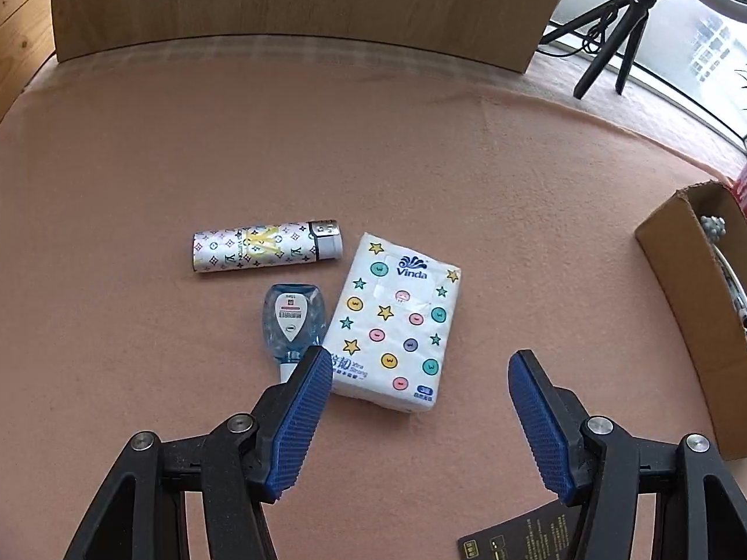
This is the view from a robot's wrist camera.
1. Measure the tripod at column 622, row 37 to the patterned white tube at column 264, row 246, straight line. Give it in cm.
Approximately 45.3cm
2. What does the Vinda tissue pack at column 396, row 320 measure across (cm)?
Approximately 5.4cm
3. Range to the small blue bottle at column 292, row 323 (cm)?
Approximately 15.9cm
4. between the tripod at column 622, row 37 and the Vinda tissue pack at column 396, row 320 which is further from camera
The tripod
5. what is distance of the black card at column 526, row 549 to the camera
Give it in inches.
Approximately 5.8in
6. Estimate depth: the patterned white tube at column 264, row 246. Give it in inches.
Approximately 7.0in
